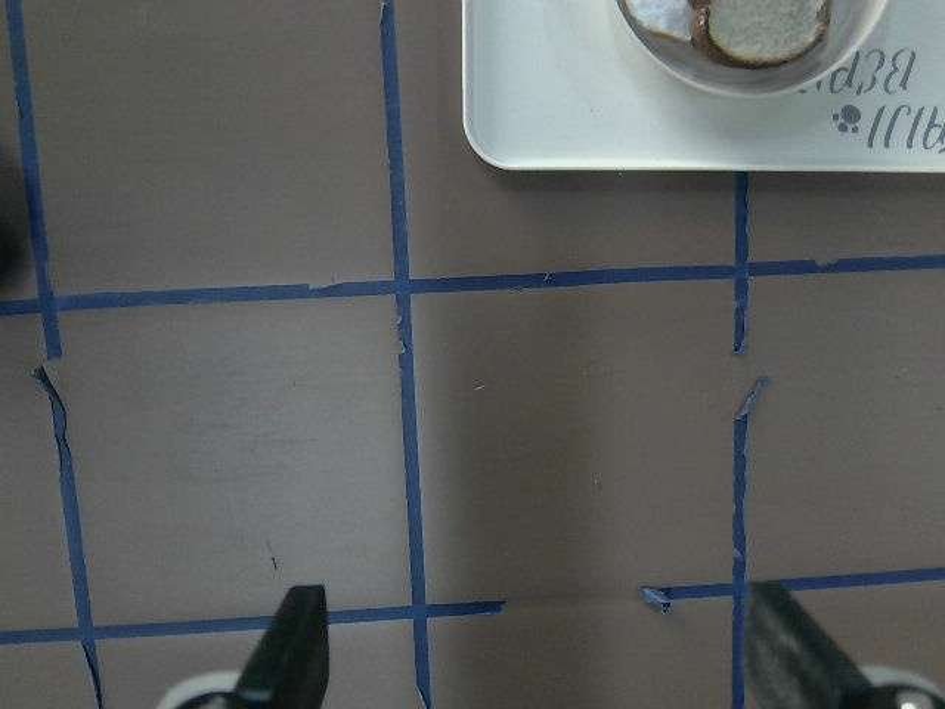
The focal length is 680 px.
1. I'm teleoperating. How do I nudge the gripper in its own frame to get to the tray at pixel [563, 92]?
The TCP reaches the tray at pixel [563, 92] after a tool-frame translation of 47 millimetres to the right, 205 millimetres up and 329 millimetres forward.
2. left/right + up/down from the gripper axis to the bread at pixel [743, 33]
Move the gripper 153 millimetres to the right and 229 millimetres up.
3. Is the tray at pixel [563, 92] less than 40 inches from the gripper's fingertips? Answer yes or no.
yes
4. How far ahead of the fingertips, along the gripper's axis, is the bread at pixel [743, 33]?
Roughly 286 millimetres.
